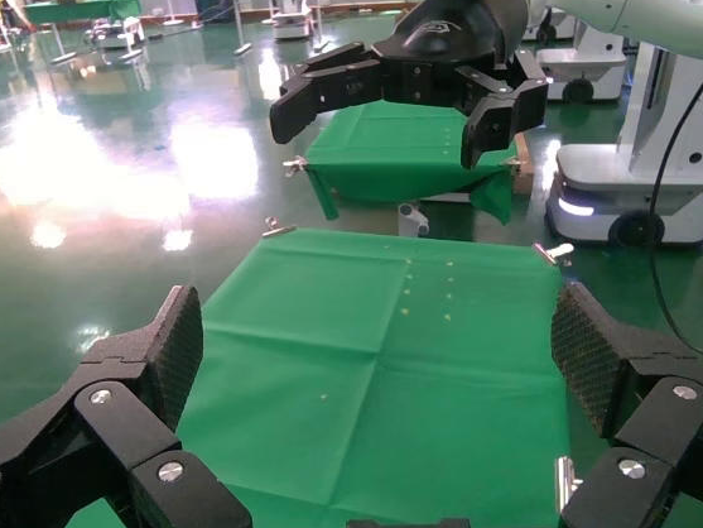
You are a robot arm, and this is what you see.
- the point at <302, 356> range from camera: 846 millimeters
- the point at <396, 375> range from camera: 812 millimeters
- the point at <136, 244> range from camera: 2625 millimeters
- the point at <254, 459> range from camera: 683 millimeters
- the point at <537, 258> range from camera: 1081 millimeters
